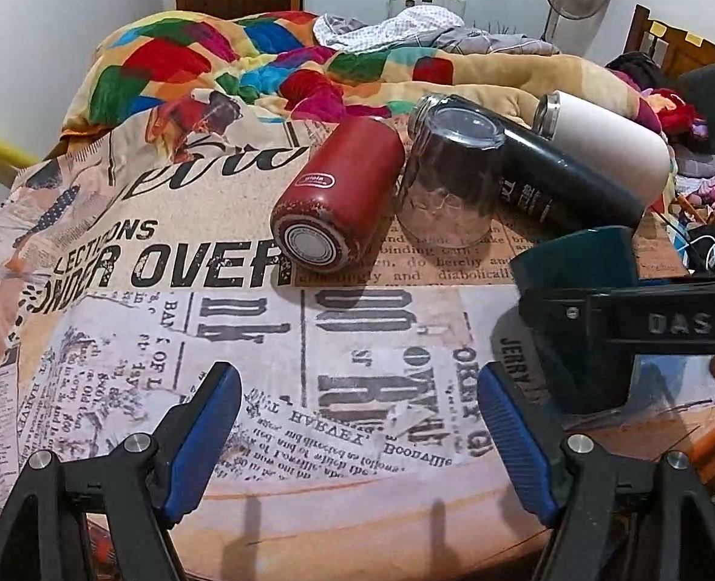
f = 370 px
How far is pixel column 612, row 223 from me, looking through this camera? Roughly is fine. Say it as you would aloud.
Twenty-two centimetres.
In this photo, does pixel column 431, row 207 lie less than 56 centimetres from the point the shot was taken from? (Y/N)
Y.
Checking: how far is pixel column 454, row 254 from my camera right now? Roughly is fine. Say it as you would aloud.
Twenty-five centimetres.
Camera-to-pixel column 621, row 95 range? Roughly is fine. Say it as you would aloud.
Fifty-three centimetres.
distance camera pixel column 404, row 39
Roughly is fine. Say it as you would aloud.
Seventy-two centimetres.
Let me check the distance from pixel column 454, row 254 to pixel column 621, row 95. Roughly is fine. Say it as you would aloud.
Sixty-five centimetres.
